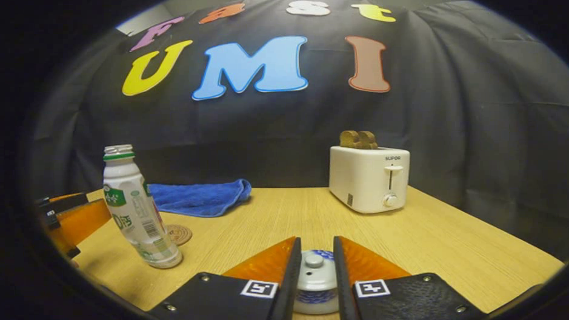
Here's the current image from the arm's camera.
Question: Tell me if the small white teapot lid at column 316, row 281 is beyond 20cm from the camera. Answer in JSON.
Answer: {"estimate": false}

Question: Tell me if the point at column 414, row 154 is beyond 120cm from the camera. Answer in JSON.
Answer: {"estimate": false}

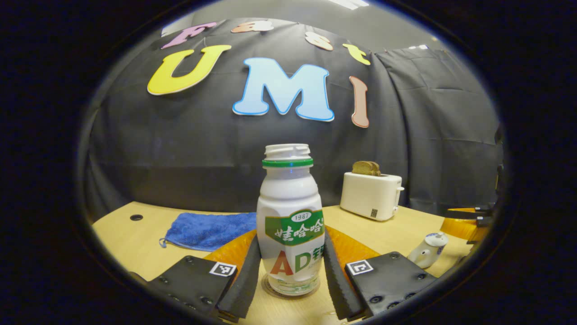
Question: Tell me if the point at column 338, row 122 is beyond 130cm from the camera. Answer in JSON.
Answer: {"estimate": false}

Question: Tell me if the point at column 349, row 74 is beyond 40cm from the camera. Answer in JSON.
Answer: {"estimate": true}

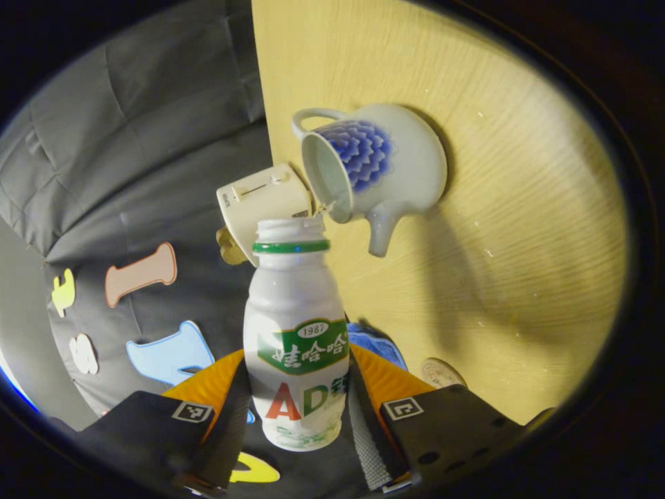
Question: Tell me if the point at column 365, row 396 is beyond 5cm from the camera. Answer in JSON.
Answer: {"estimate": true}

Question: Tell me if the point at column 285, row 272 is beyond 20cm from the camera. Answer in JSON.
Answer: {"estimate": false}

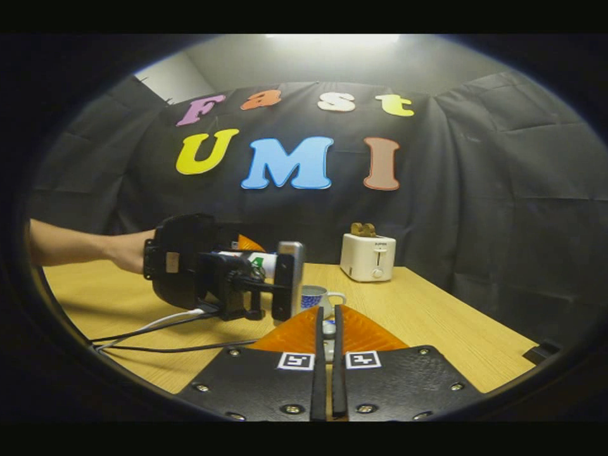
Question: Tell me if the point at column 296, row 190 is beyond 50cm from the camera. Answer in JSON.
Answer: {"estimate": true}

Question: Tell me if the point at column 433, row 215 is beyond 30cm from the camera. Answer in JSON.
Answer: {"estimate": true}

